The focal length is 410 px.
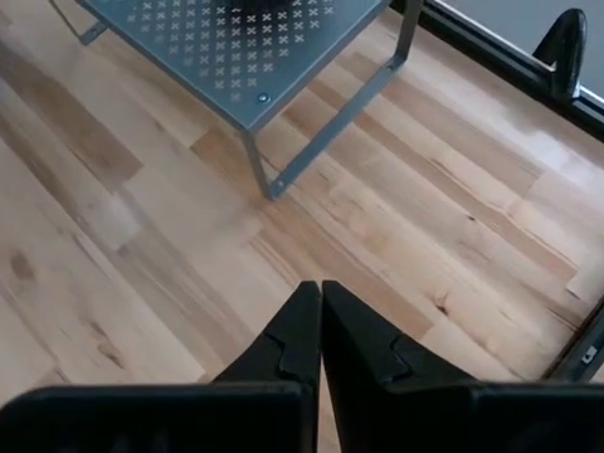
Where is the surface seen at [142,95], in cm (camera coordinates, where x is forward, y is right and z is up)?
(44.5, -17.7, 14.6)

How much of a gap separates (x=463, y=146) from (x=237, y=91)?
0.790ft

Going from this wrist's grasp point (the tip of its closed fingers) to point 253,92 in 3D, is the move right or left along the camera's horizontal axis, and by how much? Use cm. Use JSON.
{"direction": "left", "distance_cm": 3.9}

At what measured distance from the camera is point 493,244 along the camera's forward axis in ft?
1.230

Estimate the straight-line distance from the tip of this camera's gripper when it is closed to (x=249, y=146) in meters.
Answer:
0.207

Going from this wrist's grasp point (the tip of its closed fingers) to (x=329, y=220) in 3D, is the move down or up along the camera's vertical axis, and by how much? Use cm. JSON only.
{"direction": "up", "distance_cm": 2.4}

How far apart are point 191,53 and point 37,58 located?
0.303 meters

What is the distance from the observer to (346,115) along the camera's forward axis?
42.4 cm

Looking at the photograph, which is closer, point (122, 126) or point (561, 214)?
point (561, 214)

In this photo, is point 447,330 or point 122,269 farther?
point 122,269

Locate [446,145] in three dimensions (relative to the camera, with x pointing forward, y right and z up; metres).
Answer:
(0.408, 0.141, 0.080)

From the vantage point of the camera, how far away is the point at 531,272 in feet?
1.200

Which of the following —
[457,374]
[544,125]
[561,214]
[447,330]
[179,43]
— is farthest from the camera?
[544,125]

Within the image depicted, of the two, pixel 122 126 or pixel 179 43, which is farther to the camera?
pixel 122 126

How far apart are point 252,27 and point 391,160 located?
0.185 m

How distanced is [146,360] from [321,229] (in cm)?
19.6

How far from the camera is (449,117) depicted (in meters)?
0.418

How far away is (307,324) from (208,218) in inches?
13.06

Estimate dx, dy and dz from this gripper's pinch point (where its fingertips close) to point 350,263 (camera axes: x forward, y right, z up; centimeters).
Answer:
(26.6, 3.8, -1.5)

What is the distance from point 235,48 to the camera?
0.289 metres

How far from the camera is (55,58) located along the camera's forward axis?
1.529 ft

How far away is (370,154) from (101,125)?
11.40 inches

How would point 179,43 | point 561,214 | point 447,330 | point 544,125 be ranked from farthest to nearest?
1. point 544,125
2. point 561,214
3. point 447,330
4. point 179,43

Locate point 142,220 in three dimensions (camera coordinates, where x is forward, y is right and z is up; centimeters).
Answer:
(39.7, -15.7, 0.6)

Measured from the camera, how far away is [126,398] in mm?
34

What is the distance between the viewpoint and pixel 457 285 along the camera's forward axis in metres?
0.366

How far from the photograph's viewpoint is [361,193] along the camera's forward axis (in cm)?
39.7
